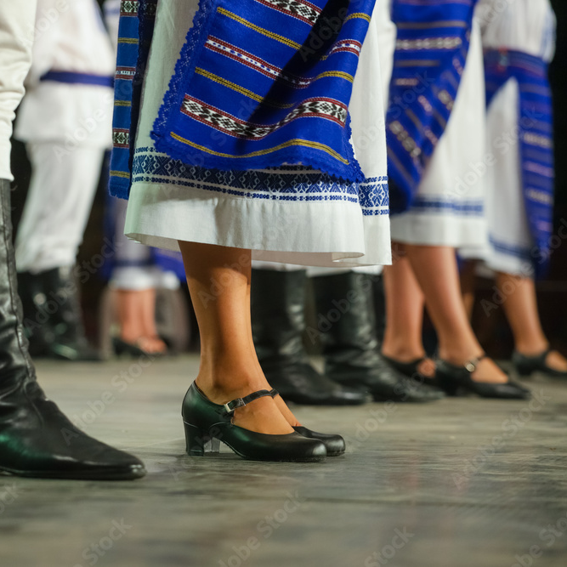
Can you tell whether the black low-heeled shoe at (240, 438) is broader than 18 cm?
No.
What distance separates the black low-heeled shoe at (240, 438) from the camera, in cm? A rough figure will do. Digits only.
200
